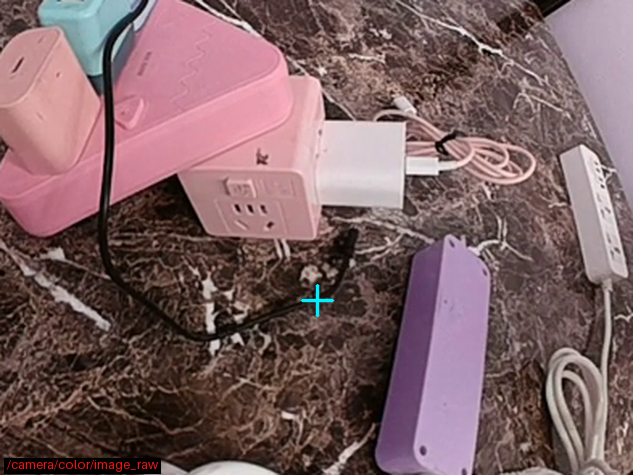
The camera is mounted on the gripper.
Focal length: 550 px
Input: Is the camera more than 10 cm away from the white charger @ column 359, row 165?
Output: yes
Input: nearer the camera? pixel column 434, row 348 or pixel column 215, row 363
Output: pixel column 215, row 363
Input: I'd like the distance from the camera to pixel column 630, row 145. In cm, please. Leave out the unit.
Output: 77.0
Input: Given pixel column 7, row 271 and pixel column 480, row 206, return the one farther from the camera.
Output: pixel column 480, row 206
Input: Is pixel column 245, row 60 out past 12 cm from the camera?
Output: yes
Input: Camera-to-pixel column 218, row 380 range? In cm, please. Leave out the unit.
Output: 26.1
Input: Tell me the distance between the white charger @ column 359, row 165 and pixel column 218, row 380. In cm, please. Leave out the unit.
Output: 12.4
